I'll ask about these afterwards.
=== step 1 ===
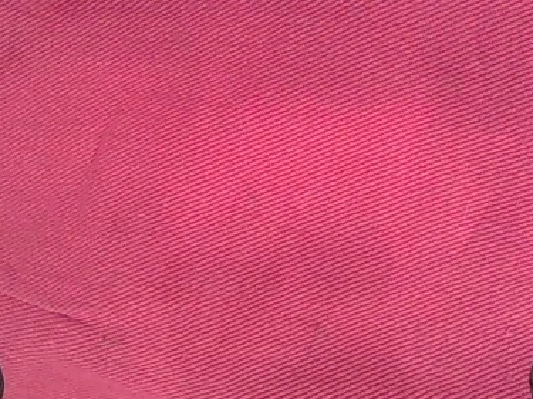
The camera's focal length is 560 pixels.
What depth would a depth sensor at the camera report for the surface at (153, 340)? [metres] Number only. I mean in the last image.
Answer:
0.164
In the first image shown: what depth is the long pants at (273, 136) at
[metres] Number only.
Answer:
0.151
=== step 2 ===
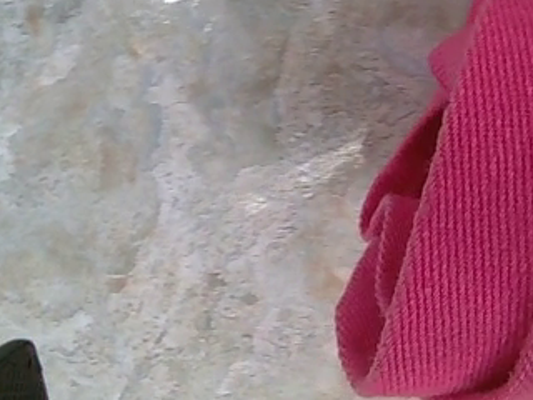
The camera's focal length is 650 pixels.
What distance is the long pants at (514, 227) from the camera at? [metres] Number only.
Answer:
0.097
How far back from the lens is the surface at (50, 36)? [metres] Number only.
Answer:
0.198
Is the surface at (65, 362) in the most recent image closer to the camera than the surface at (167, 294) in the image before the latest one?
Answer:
no
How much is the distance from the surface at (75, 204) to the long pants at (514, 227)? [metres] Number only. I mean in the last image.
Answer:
0.161
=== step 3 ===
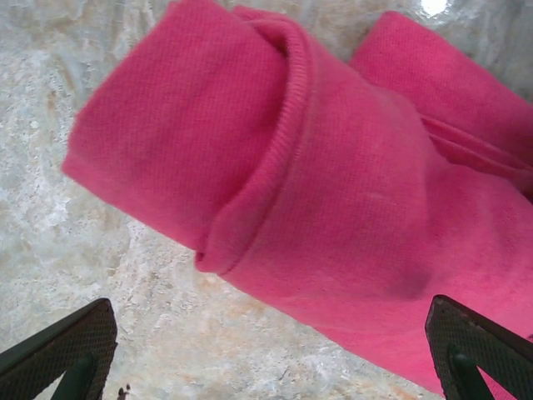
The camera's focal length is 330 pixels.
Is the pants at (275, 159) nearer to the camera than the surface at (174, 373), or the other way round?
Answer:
pants at (275, 159)
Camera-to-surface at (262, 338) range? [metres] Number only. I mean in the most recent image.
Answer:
0.249
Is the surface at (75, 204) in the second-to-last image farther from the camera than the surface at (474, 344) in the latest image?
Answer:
yes
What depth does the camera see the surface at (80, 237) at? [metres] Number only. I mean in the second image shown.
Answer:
0.228
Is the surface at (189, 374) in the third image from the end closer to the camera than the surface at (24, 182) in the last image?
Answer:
yes
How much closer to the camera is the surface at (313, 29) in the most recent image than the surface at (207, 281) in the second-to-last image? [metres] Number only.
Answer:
0.062
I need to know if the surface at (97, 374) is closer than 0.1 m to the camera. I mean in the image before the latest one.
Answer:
no
